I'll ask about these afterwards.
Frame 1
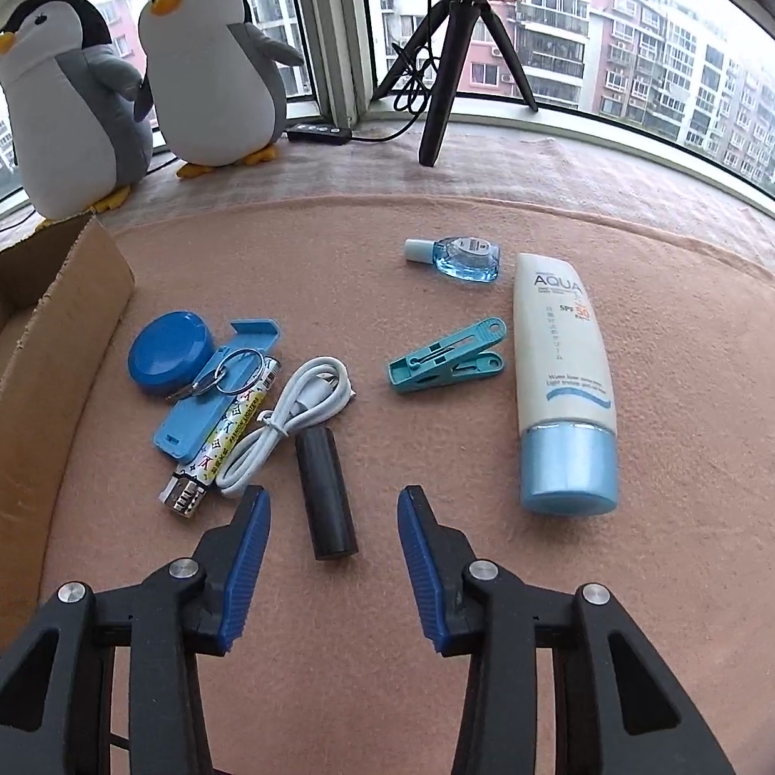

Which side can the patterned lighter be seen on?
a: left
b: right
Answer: a
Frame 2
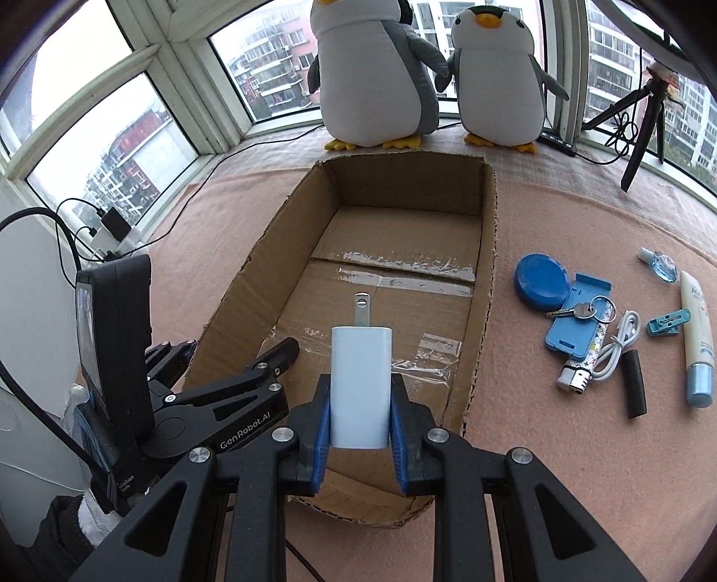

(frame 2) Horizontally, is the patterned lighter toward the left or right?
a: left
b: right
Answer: b
